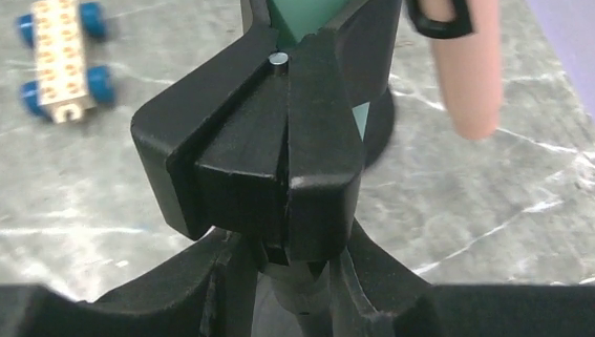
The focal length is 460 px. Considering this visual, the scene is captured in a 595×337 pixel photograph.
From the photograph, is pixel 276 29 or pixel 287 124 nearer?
pixel 287 124

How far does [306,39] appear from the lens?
102 mm

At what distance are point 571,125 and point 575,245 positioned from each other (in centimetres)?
9.9

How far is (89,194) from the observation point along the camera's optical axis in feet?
1.115

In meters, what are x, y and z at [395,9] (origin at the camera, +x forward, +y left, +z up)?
(0.115, -0.025, 0.041)

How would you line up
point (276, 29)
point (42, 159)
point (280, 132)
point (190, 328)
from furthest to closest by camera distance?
point (42, 159) → point (276, 29) → point (280, 132) → point (190, 328)

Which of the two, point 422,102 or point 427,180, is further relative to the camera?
point 422,102

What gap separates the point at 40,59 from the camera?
347 millimetres

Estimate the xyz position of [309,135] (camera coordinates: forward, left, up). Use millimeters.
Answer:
(81, -2, 6)

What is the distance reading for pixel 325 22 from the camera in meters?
0.112

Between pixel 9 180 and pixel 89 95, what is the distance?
0.086 m

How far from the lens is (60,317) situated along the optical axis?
0.038 metres

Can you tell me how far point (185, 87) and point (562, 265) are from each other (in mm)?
327

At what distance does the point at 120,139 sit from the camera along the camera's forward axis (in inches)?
13.98

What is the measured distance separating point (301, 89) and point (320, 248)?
3.1cm

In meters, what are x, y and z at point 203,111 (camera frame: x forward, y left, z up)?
(0.086, 0.018, 0.011)

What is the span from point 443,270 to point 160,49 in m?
0.286

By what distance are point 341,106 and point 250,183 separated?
0.023 m

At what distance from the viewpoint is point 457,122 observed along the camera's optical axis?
0.253m

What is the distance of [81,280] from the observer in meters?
0.319

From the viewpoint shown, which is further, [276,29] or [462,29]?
[462,29]

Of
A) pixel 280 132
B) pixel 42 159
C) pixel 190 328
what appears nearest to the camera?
pixel 190 328

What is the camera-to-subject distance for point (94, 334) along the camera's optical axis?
0.043 m
